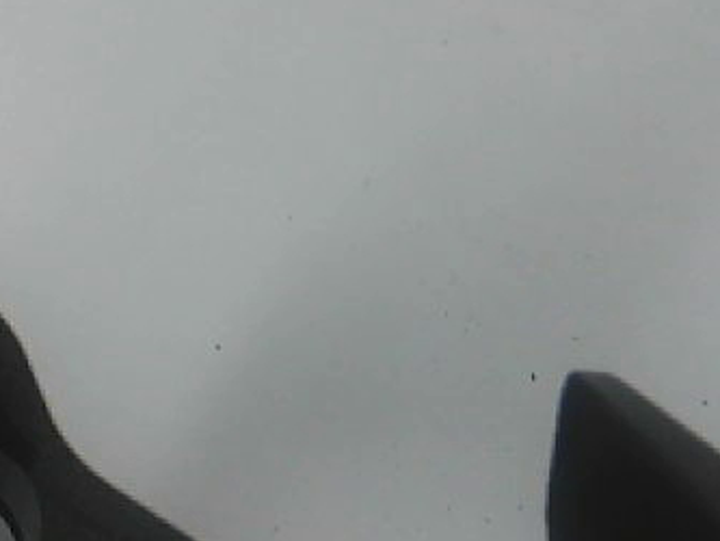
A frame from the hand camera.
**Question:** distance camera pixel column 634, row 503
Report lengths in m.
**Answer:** ~0.106 metres.

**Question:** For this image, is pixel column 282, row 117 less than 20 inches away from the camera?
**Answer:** Yes.

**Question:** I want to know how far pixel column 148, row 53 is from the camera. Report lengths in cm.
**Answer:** ~31.9 centimetres.

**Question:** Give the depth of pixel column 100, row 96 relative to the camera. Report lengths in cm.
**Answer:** ~31.8 centimetres.

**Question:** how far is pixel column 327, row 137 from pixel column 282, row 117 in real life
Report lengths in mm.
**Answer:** ~15 millimetres.

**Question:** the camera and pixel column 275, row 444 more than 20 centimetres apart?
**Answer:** Yes.

